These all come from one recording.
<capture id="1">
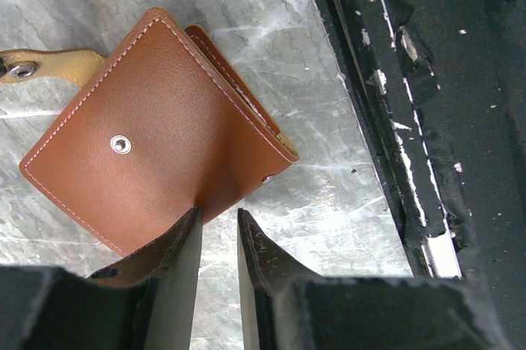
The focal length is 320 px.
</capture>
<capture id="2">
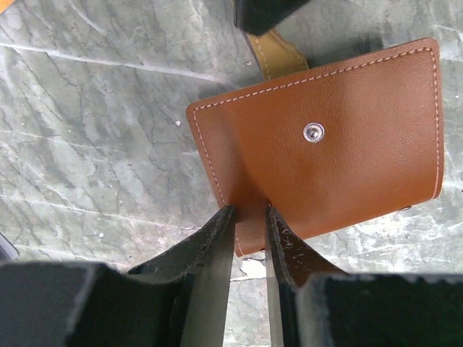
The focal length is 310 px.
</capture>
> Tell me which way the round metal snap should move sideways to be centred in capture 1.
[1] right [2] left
1
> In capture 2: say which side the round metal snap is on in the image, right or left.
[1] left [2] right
2
